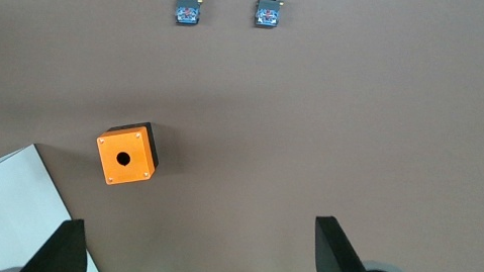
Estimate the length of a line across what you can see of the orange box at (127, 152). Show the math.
Actual size ≈ 8.8 cm
Endpoints: (122, 126), (133, 181)
Apparent size = √((133 − 122)² + (181 − 126)²) = 56 px
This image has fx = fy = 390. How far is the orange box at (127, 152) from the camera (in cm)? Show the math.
Distance = focal length × actual size / apparent size = 390 × 8.8 / 56 = 61.3 cm
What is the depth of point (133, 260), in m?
0.704
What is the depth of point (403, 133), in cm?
64.2
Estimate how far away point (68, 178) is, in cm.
68.5
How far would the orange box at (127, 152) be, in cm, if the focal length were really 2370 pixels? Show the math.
Distance = focal length × actual size / apparent size = 2370 × 8.8 / 56 = 372.4 cm
